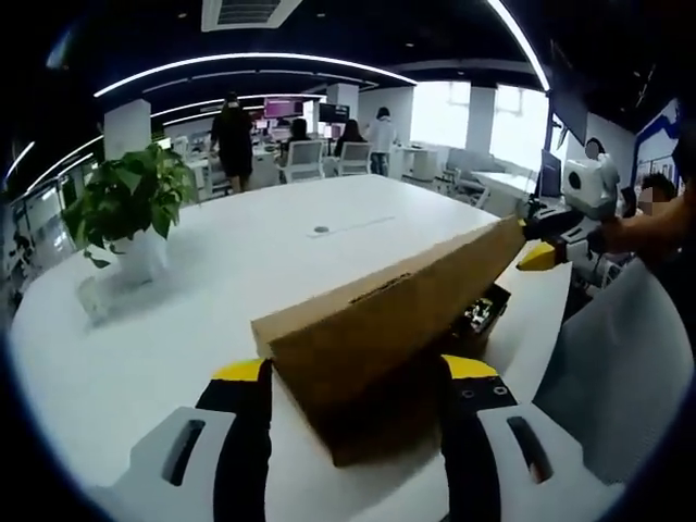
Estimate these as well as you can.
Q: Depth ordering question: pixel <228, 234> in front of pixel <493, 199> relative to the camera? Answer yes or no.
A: yes
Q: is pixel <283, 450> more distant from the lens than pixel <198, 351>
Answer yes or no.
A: no
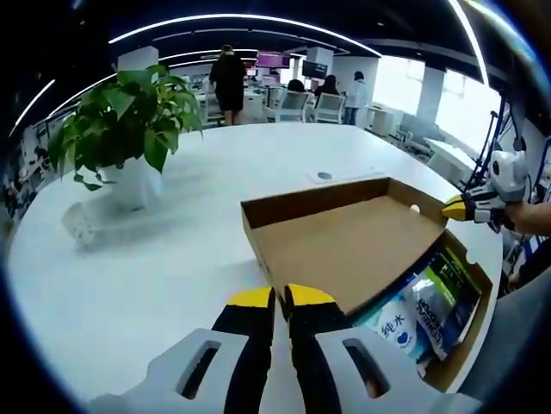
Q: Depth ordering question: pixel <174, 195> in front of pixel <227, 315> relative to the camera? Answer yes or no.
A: no
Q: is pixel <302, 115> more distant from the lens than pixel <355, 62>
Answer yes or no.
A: no
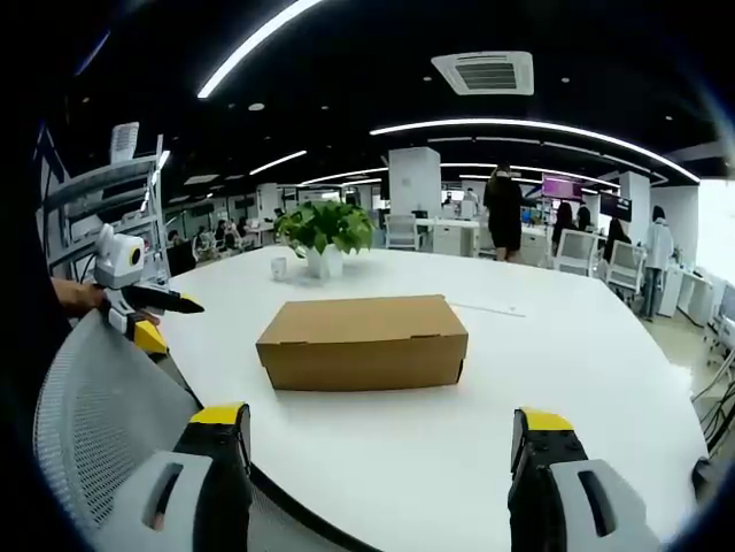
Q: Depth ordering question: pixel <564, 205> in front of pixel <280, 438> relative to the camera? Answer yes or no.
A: no
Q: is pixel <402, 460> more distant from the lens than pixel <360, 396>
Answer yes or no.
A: no
